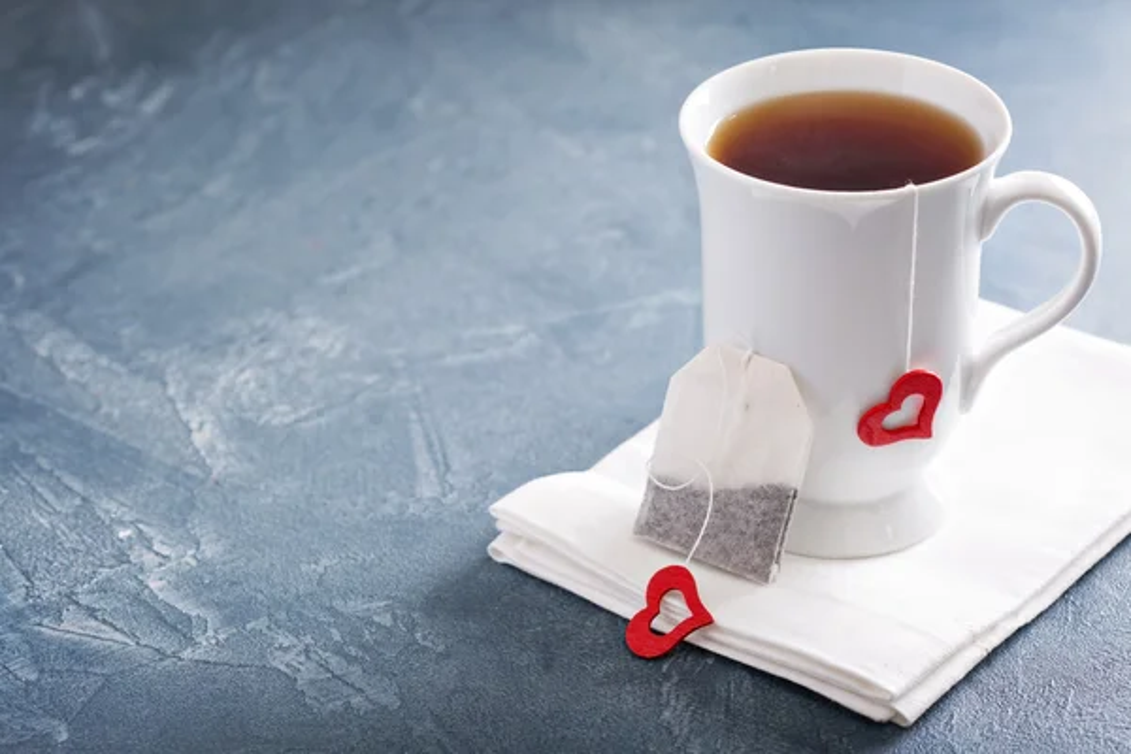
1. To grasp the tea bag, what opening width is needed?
1.5 inches
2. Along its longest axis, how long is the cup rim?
3.2 inches
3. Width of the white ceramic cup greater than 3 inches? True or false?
true
